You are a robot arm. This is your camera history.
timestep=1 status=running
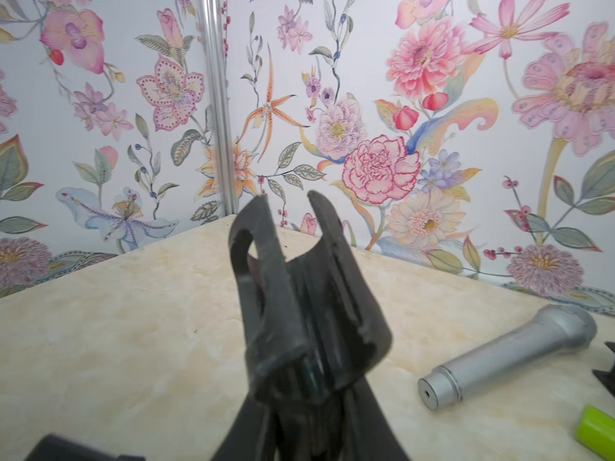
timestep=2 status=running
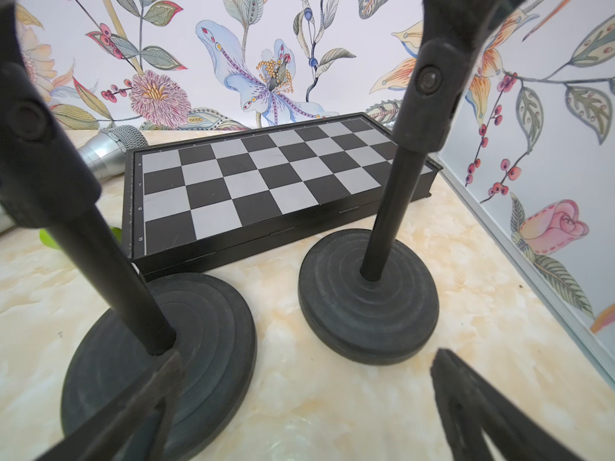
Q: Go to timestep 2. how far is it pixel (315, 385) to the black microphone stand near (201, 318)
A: 9.0cm.
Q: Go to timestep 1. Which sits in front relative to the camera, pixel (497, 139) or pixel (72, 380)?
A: Pixel (72, 380).
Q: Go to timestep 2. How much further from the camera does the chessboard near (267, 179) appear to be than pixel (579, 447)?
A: 10.1cm.
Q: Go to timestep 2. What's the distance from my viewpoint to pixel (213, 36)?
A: 37.1cm.
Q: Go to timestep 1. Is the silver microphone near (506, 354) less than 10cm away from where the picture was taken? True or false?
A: False.
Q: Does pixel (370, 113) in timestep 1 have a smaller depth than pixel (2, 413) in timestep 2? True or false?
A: False.
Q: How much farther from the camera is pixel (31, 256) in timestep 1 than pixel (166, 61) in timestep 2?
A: 7.2cm.
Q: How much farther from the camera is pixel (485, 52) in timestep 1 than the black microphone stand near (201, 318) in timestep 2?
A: 20.1cm.
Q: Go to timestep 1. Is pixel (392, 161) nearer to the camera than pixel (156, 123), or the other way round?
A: Pixel (392, 161).
